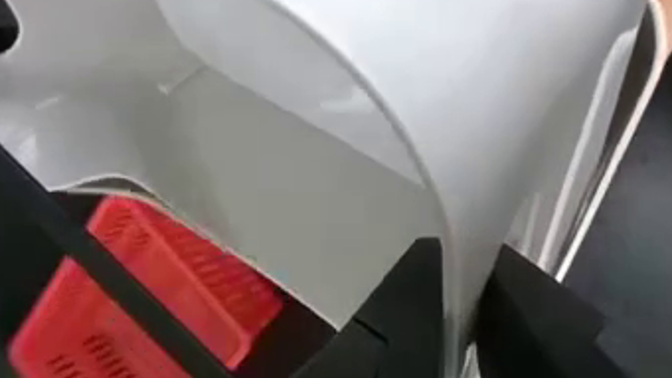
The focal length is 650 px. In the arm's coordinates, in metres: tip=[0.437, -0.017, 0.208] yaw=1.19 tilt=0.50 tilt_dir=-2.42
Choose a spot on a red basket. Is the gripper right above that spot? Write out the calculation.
Red basket: pixel (87, 359)
Going straight down, the gripper lands at: (643, 154)
Error right in the image ≈ -0.329 m
Error up in the image ≈ -0.148 m
Image right, in the arm's axes = (cos(yaw), sin(yaw)) = (cos(1.19), sin(1.19)) = (0.372, 0.928)
Image up, in the arm's axes = (-sin(yaw), cos(yaw)) = (-0.928, 0.372)
Move = error right × image right + error up × image up = -0.329 × (0.372, 0.928) + (-0.148) × (-0.928, 0.372) = (0.015, -0.360) m
Goal = tip + move = (0.437, -0.017) + (0.015, -0.360) = (0.452, -0.377) m
Distance to move = √(0.015² + (-0.360)²) = 0.360 m
Lined up (within 0.02 m)? 0.360 ≥ 0.02, so no
